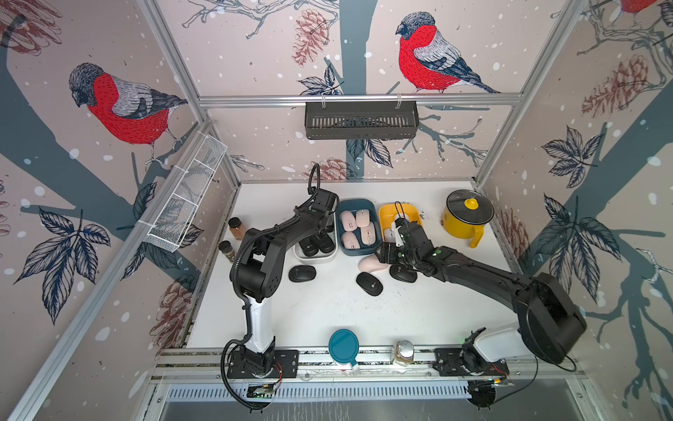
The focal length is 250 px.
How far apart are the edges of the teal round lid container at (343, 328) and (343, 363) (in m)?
0.085
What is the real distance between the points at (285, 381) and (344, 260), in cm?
41.3
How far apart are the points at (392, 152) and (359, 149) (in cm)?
15.4
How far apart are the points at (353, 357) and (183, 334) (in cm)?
58.8
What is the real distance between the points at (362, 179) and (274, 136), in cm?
46.1
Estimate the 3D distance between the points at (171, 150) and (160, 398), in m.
0.731
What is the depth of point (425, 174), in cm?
125.8
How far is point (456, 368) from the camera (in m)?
0.733
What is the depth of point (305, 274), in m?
0.914
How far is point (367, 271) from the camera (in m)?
0.927
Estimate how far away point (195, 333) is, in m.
0.812
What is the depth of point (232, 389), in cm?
70.5
